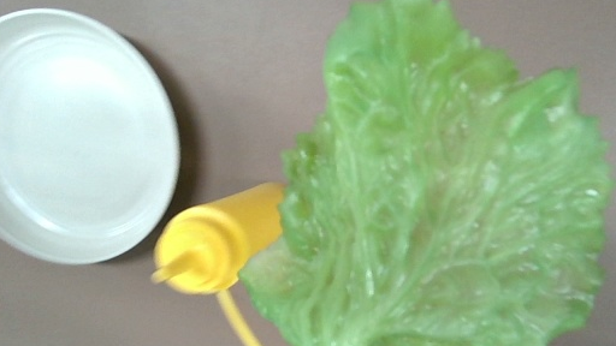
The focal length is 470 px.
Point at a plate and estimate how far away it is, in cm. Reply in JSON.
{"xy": [75, 135], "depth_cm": 38.4}
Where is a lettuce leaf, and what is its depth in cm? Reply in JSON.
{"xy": [446, 192], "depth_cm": 11.9}
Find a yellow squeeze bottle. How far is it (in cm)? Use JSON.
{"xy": [208, 240], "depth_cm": 23.3}
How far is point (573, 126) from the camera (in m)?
0.123
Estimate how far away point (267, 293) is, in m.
0.132
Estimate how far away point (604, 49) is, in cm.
33.2
